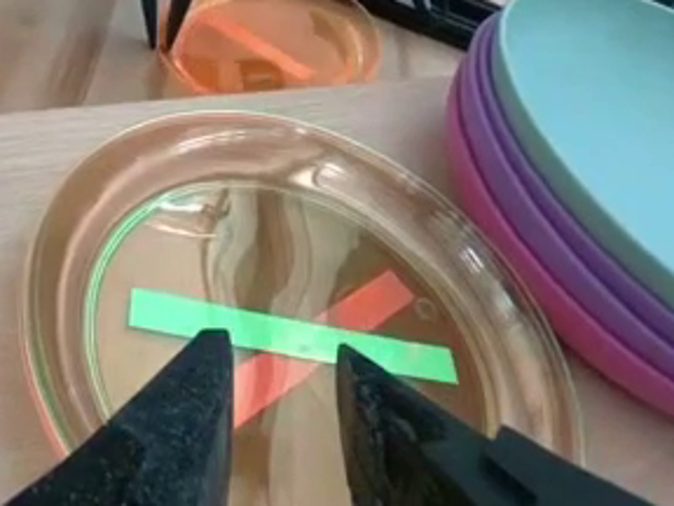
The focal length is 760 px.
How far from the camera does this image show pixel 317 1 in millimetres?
628

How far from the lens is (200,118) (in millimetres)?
231

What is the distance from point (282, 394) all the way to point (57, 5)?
39.3 cm

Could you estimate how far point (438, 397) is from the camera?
0.731 feet

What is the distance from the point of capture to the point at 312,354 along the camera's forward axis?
0.697ft

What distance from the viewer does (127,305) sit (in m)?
0.192

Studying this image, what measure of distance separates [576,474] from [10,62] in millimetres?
443

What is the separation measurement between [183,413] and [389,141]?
0.760 feet

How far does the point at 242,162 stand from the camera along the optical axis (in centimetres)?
24.2

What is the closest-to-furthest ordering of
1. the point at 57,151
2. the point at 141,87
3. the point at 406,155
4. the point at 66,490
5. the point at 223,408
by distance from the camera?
the point at 66,490 < the point at 223,408 < the point at 57,151 < the point at 406,155 < the point at 141,87

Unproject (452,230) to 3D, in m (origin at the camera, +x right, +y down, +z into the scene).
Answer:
(0.035, -0.007, 0.253)

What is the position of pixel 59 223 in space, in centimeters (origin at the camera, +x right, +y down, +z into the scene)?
(-7.1, -0.7, 18.6)

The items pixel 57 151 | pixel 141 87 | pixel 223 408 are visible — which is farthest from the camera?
pixel 141 87

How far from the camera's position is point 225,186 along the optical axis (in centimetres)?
23.7

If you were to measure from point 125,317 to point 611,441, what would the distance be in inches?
6.08

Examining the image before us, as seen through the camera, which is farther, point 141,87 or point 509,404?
point 141,87

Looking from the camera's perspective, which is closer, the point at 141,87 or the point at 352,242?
the point at 352,242

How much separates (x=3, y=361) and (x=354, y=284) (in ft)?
0.355

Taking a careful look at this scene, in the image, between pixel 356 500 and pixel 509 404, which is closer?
pixel 356 500

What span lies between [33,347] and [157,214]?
6.5 centimetres

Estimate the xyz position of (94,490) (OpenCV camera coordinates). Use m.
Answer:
(-0.020, 0.020, 0.061)

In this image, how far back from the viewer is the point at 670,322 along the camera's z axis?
228mm

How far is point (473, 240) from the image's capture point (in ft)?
0.830
